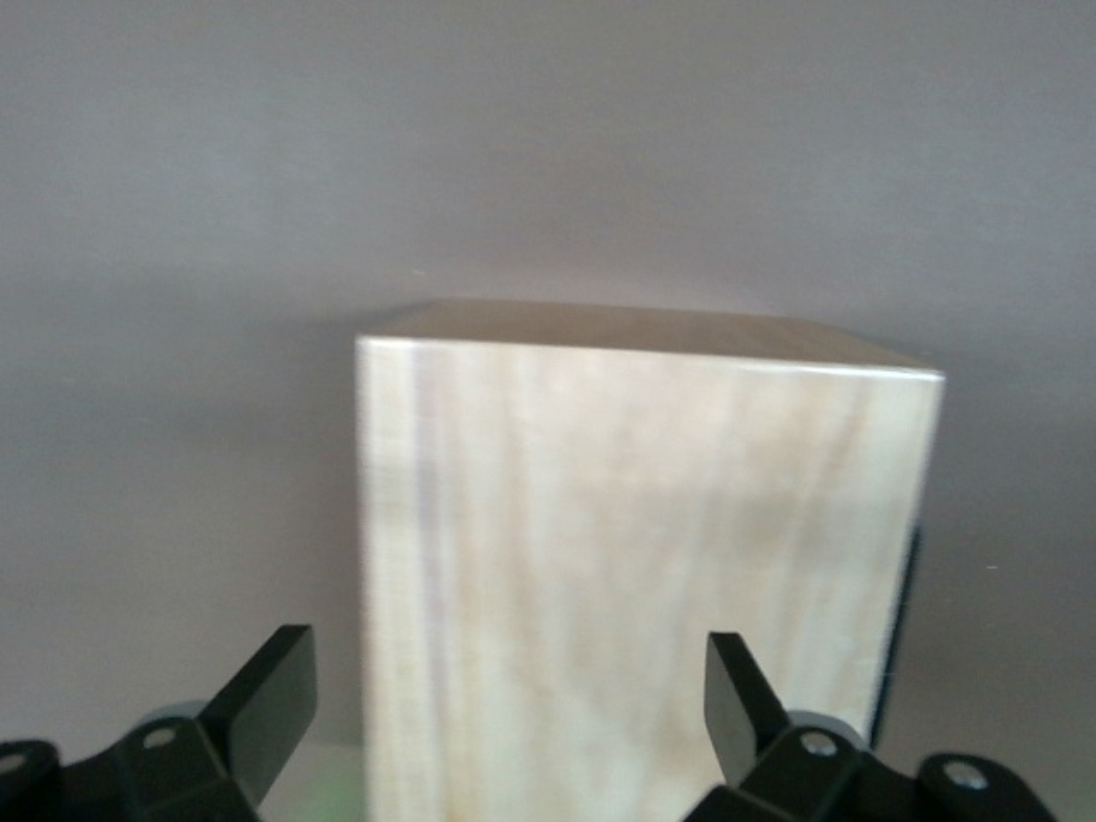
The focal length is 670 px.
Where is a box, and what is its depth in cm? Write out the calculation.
Position in the image: (651, 565)
Endpoints: (362, 561), (906, 561)
Apparent size = 906 - 362 = 544 px
Real size ≈ 26.0 cm
Depth = focal length * real size / apparent size = 670 * 26.0 / 544 = 32.0 cm
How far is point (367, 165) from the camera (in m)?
0.481
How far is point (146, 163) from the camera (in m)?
0.487
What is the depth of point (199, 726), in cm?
10.8
